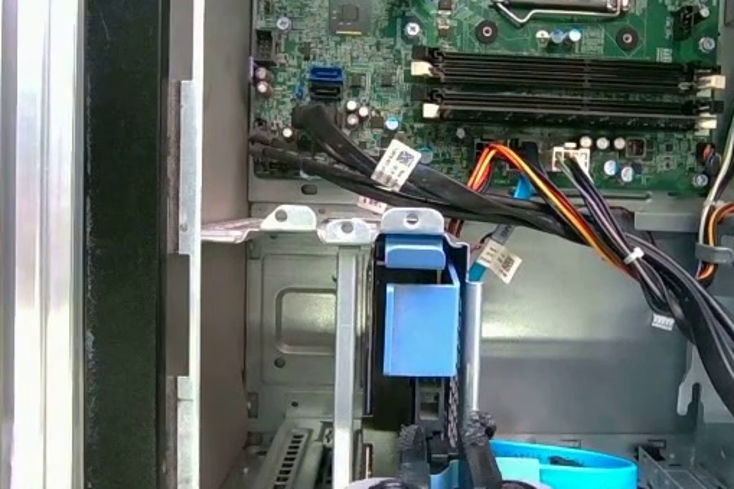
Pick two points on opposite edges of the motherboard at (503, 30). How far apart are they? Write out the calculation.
Physical size ≈ 24.5 cm
Opposite edges: (256, 27), (717, 34)
Size in pixels = √((717 - 256)² + (34 - 27)²) = 461 px
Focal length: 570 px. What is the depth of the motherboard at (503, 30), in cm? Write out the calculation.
Depth = focal length · physical size / size in pixels = 570 · 24.5 / 461 = 30.3 cm
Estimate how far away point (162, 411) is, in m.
0.145
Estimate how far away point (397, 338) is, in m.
0.161
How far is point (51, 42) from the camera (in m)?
0.305
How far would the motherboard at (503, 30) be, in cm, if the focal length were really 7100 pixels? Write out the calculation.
Depth = focal length · physical size / size in pixels = 7100 · 24.5 / 461 = 377.3 cm
